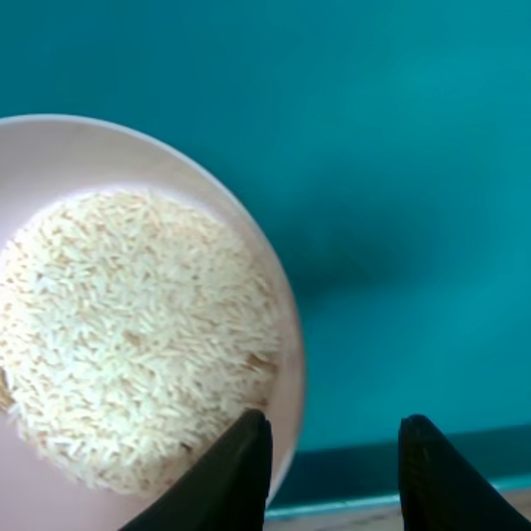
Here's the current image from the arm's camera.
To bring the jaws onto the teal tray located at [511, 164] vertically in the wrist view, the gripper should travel 3.3 centimeters up.
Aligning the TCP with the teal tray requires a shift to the right.
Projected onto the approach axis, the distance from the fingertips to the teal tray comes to 8.6 centimeters.
